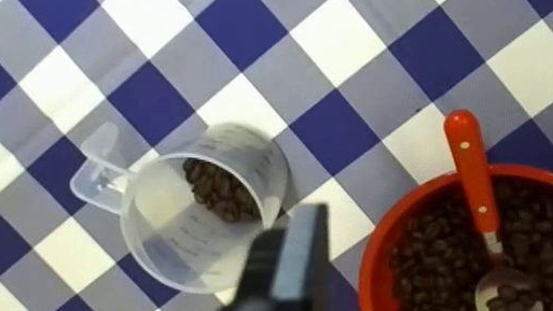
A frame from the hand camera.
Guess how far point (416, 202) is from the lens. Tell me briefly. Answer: Around 44.0 cm.
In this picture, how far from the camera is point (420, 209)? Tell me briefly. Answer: Depth: 46.2 cm.
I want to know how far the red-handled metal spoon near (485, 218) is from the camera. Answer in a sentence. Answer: Its depth is about 41.9 cm.
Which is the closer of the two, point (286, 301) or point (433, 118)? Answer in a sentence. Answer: Point (286, 301) is in front.
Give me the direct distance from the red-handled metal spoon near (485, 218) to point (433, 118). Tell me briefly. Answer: roughly 7.8 cm
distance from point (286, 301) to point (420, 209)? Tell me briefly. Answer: 35.1 cm or so.
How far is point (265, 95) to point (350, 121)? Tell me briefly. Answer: Roughly 5.5 cm in a straight line.
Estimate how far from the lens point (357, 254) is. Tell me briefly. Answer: Estimated at 51.3 cm.
